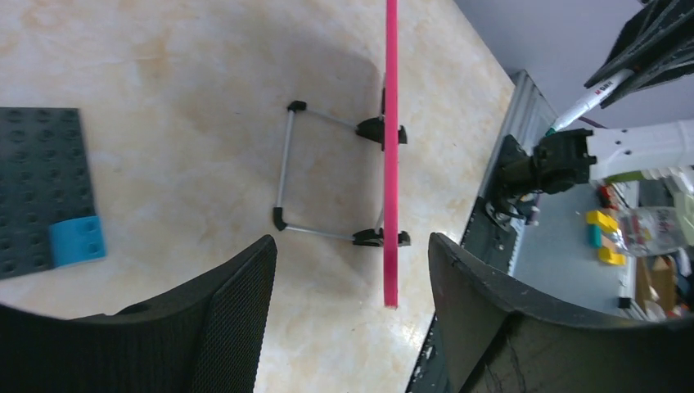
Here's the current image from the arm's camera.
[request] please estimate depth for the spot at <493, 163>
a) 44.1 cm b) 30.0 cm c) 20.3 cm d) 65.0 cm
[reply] d)
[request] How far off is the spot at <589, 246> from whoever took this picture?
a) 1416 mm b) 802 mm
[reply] b)
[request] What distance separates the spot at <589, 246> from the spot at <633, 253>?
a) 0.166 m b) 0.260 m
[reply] a)
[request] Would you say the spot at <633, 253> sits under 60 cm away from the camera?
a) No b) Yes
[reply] a)
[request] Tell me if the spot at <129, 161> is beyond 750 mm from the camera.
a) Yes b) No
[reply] b)
